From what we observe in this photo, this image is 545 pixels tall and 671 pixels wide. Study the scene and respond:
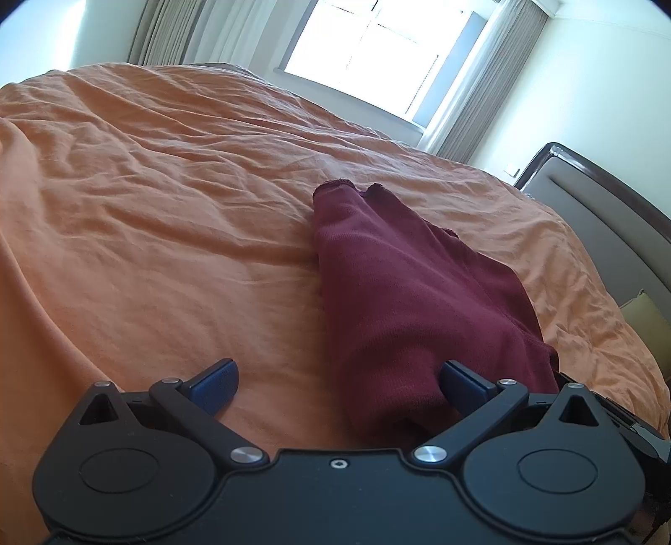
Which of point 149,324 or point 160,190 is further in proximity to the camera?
point 160,190

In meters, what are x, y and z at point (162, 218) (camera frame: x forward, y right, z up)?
(0.205, -0.133, 0.053)

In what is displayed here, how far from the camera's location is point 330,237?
8.82 inches

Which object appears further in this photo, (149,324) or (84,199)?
(84,199)

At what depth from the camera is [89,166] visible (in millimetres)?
208

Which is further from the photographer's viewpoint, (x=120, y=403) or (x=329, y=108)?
(x=329, y=108)

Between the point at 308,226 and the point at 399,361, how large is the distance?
0.181 metres

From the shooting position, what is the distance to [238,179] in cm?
30.6

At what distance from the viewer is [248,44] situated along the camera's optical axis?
1873 millimetres

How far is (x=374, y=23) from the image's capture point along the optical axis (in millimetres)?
2322

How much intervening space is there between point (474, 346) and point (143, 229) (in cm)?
23.0

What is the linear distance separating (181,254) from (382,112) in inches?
110.62

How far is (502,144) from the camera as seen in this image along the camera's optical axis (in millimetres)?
2182

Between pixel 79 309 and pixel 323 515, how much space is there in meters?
0.150

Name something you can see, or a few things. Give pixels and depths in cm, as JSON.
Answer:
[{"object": "orange bed", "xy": [168, 218], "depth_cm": 20.8}, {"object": "maroon garment", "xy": [403, 294], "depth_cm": 17.4}]

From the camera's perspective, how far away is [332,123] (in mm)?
670

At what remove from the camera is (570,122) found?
1452mm

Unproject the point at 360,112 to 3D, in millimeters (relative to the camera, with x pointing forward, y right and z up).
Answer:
(2460, 188, 1561)
